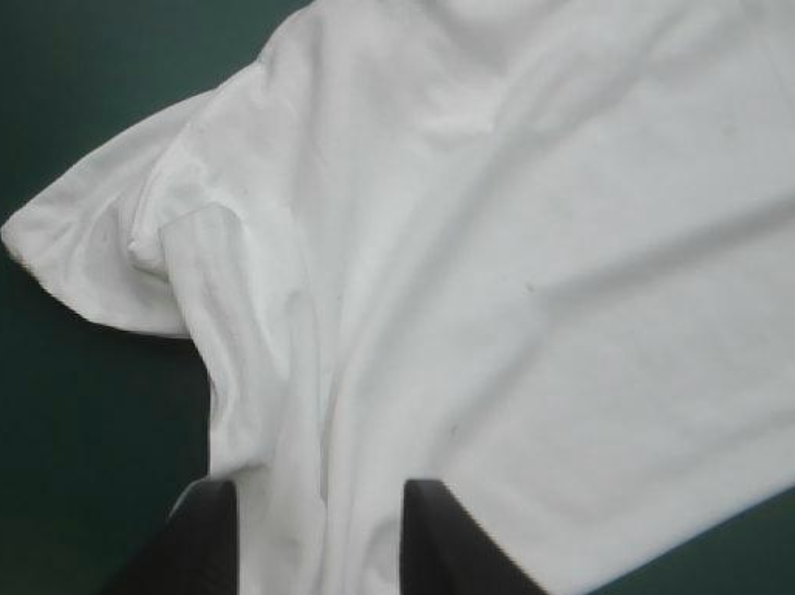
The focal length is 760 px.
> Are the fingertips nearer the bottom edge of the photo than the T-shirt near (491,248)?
Yes.
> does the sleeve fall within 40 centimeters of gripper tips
yes
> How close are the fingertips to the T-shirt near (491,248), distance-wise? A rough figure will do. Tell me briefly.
About 27 centimeters from the T-shirt.
